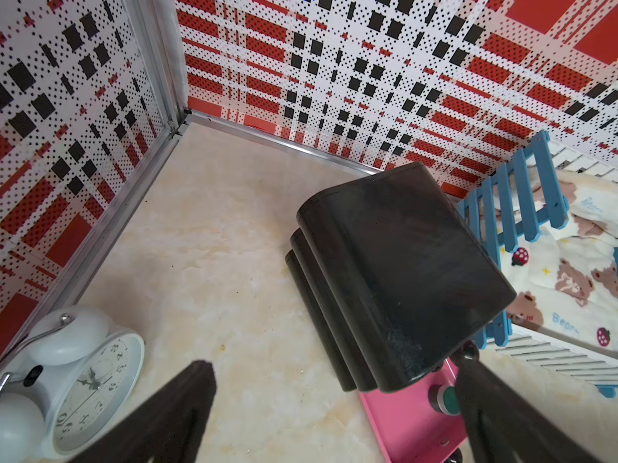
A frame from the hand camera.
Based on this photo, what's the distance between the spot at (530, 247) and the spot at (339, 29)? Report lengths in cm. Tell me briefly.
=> The distance from the spot at (530, 247) to the spot at (339, 29) is 46.9 centimeters.
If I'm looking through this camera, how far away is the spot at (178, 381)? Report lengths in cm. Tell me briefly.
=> From the viewpoint of this photo, the spot at (178, 381) is 8.9 centimeters away.
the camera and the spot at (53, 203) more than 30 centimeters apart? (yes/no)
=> yes
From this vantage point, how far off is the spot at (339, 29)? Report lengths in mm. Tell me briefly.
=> The z-distance from the camera to the spot at (339, 29) is 404 millimeters.
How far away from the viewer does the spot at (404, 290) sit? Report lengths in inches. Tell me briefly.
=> The z-distance from the camera to the spot at (404, 290) is 9.6 inches.
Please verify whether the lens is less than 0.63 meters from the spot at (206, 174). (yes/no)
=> yes
